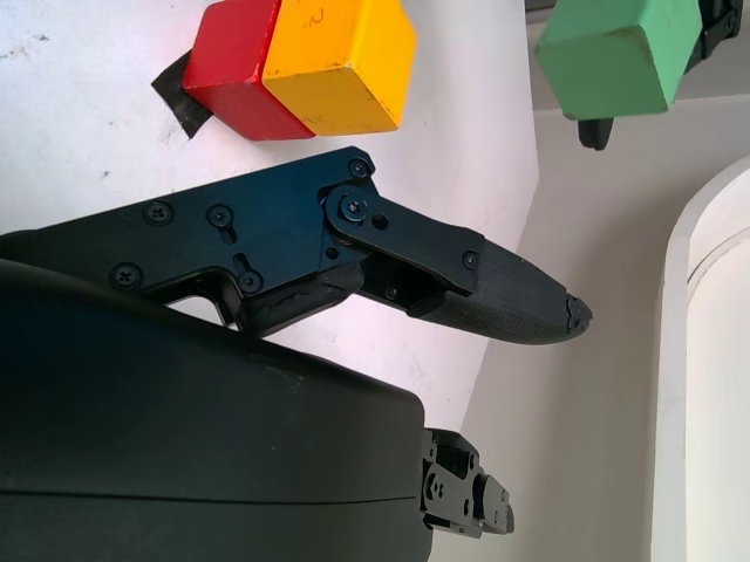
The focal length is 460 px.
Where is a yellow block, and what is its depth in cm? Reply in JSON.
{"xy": [340, 61], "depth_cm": 17.6}
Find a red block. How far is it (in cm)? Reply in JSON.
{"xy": [223, 76], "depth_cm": 20.3}
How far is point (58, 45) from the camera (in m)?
0.169
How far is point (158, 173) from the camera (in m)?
0.212
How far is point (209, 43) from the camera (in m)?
0.213
